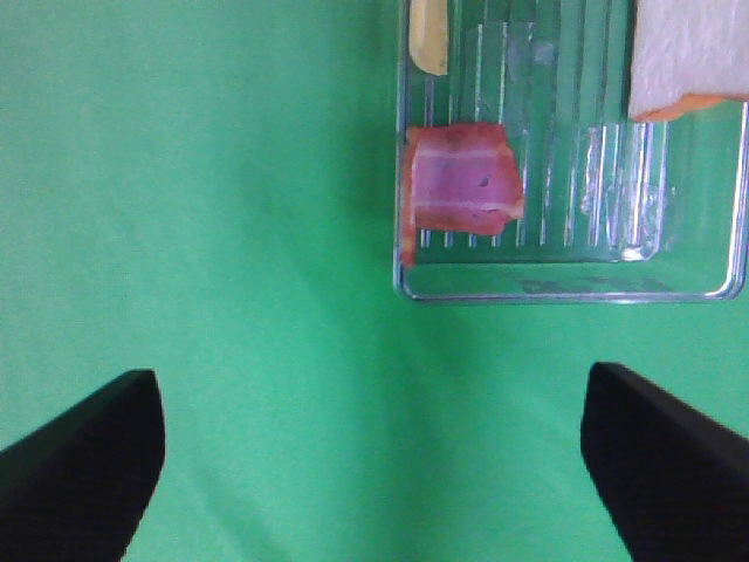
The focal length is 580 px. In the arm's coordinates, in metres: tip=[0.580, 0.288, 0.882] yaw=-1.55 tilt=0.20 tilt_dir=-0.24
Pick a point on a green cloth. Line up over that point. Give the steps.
Green cloth: pixel (199, 146)
Where the gripper would land: (349, 269)
Error right in the picture ≈ -0.067 m
Error up in the picture ≈ 0.054 m
Picture right, in the arm's axes = (cos(yaw), sin(yaw)) = (cos(-1.55), sin(-1.55)) = (0.021, -1.000)
Picture up, in the arm's axes = (-sin(yaw), cos(yaw)) = (1.000, 0.021)
Move = error right · picture right + error up · picture up = -0.067 · (0.021, -1.000) + 0.054 · (1.000, 0.021) = (0.053, 0.068) m
Goal = tip + move = (0.580, 0.288) + (0.053, 0.068) = (0.633, 0.356) m
Length of the move = √(0.053² + 0.068²) = 0.086 m
Lined up before the move (within 0.02 m)? 0.086 ≥ 0.02, so no
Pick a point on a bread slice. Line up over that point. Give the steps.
Bread slice: pixel (691, 53)
Where the gripper would land: (349, 269)
Error right in the picture ≈ 0.125 m
Error up in the picture ≈ 0.092 m
Picture right, in the arm's axes = (cos(yaw), sin(yaw)) = (cos(-1.55), sin(-1.55)) = (0.021, -1.000)
Picture up, in the arm's axes = (-sin(yaw), cos(yaw)) = (1.000, 0.021)
Move = error right · picture right + error up · picture up = 0.125 · (0.021, -1.000) + 0.092 · (1.000, 0.021) = (0.095, -0.123) m
Goal = tip + move = (0.580, 0.288) + (0.095, -0.123) = (0.675, 0.165) m
Length of the move = √(0.095² + (-0.123)²) = 0.155 m
Lined up before the move (within 0.02 m)? 0.155 ≥ 0.02, so no
